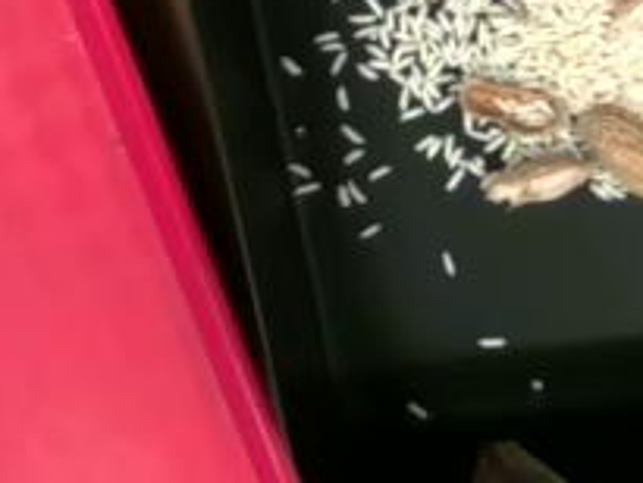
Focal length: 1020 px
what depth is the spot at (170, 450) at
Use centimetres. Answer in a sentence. Measured from the camera, the spot at (170, 450) is 31.4 cm away.
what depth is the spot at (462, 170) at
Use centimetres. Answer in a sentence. Measured from the camera, the spot at (462, 170) is 27.8 cm away.
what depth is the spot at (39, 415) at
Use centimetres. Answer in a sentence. Measured from the camera, the spot at (39, 415) is 31.2 cm away.
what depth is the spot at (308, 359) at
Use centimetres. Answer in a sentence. Measured from the camera, the spot at (308, 359) is 29.1 cm away.
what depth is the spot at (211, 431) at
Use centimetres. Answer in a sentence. Measured from the camera, the spot at (211, 431) is 31.1 cm away.
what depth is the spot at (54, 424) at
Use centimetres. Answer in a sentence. Measured from the camera, the spot at (54, 424) is 31.3 cm away.
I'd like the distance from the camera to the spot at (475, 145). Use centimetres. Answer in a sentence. Seen from the camera, the spot at (475, 145) lies at a depth of 27.5 cm.
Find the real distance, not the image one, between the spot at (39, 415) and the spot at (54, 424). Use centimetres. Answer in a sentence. The segment joining the spot at (39, 415) and the spot at (54, 424) has a length of 0.6 cm.
